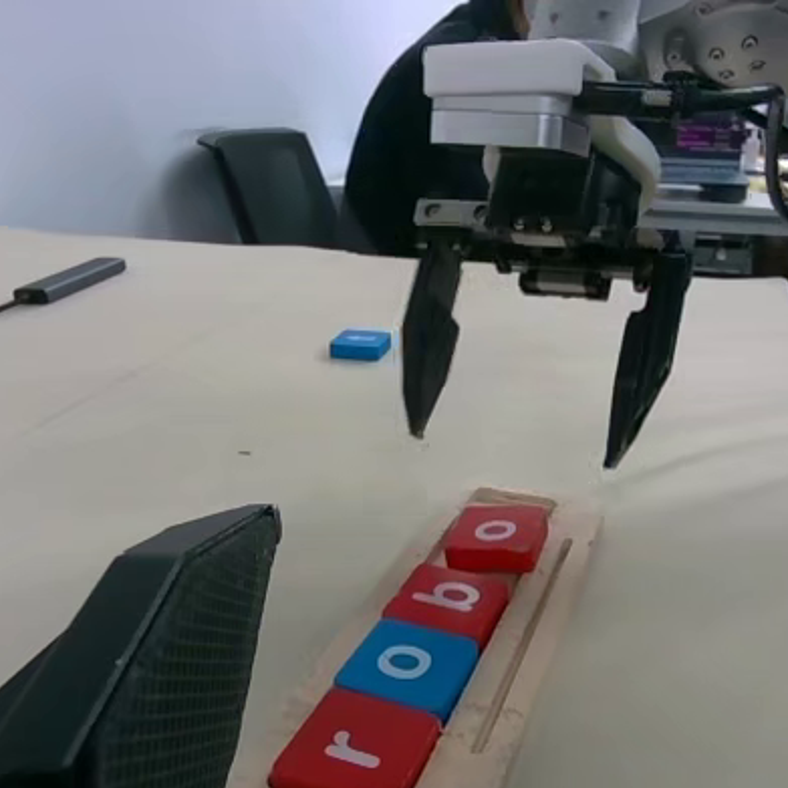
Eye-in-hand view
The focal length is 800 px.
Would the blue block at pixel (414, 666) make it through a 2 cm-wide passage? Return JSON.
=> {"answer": false}
